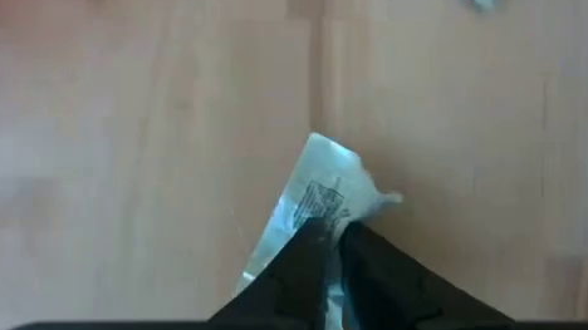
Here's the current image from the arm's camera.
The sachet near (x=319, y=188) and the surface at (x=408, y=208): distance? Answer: approximately 2.5 cm
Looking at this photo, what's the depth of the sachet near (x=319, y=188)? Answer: approximately 10.9 cm
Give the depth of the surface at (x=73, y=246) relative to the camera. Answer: approximately 12.5 cm
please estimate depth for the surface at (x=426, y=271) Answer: approximately 7.4 cm
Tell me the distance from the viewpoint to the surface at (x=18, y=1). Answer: approximately 13.3 cm
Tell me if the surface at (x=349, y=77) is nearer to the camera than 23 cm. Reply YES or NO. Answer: YES
